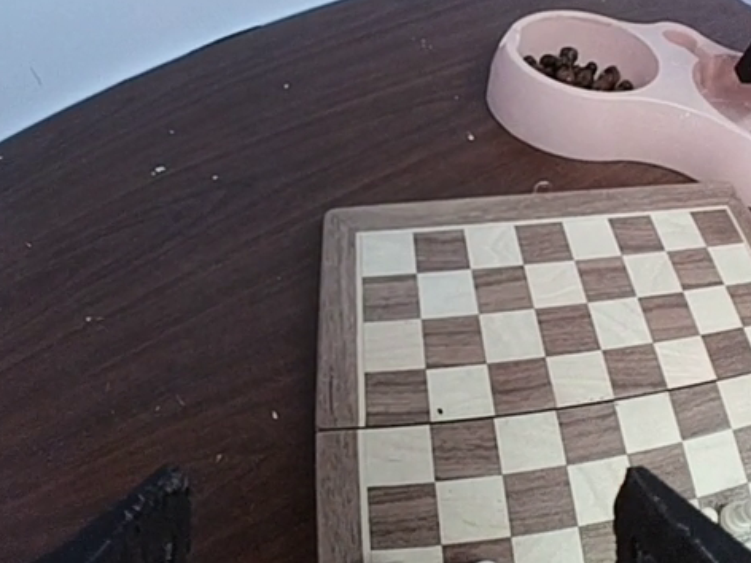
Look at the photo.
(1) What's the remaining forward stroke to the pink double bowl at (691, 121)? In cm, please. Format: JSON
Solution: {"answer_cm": 28.8}
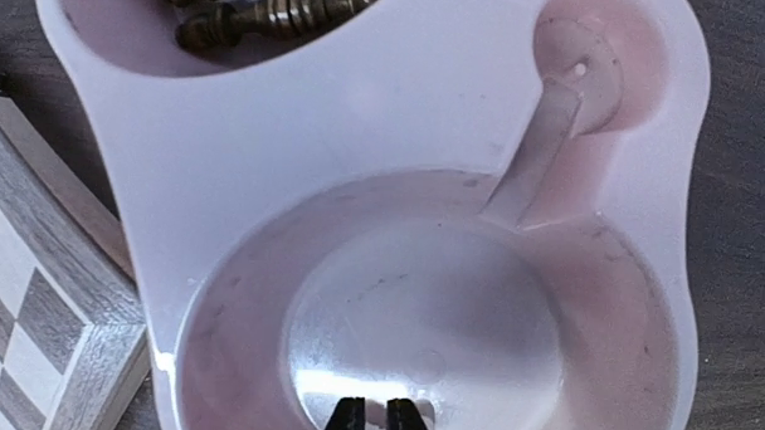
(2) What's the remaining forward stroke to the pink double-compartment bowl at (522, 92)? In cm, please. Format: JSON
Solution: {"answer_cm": 1.9}
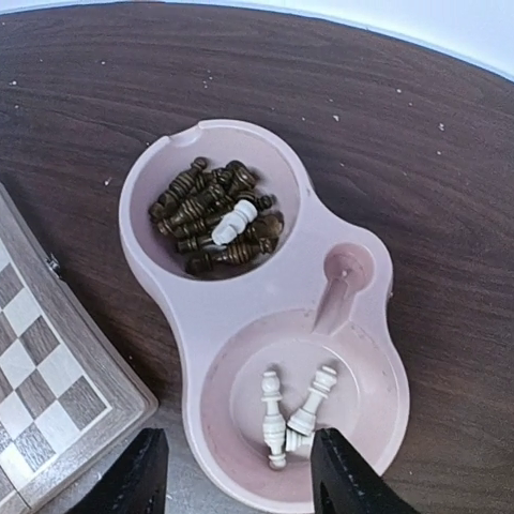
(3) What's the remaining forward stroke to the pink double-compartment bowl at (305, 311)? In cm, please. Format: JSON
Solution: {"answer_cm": 12.5}
